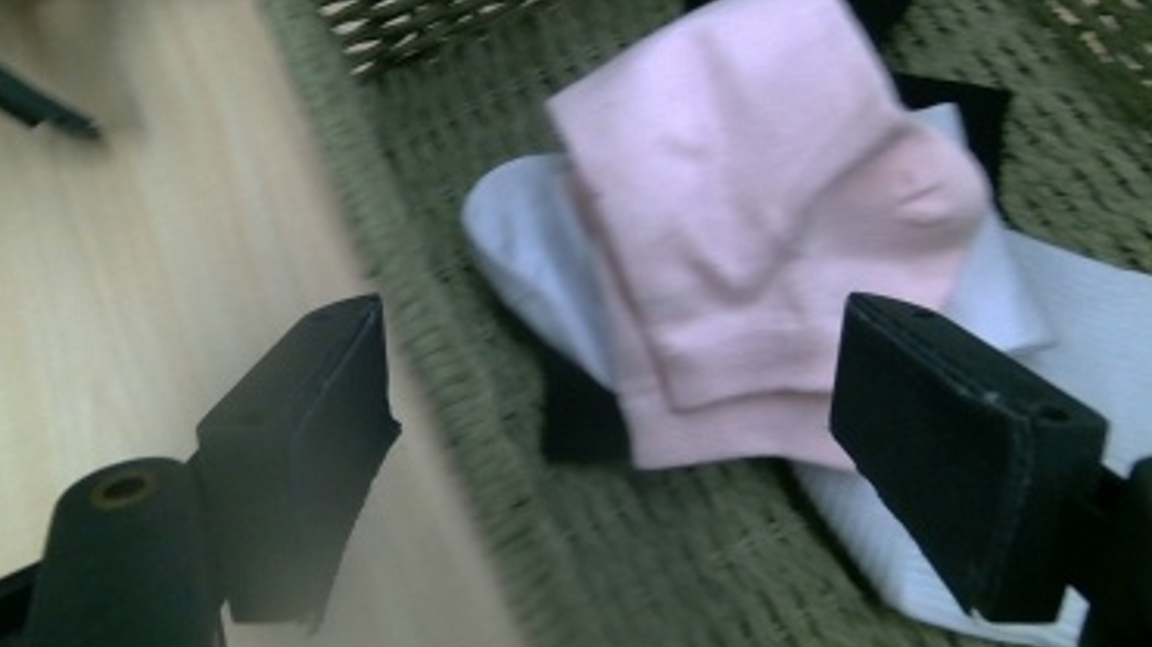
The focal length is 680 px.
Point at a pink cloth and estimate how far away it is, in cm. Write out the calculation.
Pixel: (776, 197)
Edges: (601, 268), (982, 176)
Size in pixels = √((982 − 601)² + (268 − 176)²) = 392 px
Physical size ≈ 10.0 cm
Distance = focal length × physical size / size in pixels = 680 × 10.0 / 392 = 17.3 cm
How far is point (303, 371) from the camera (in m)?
0.078
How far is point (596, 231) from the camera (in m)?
0.190
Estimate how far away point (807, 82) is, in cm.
16.5
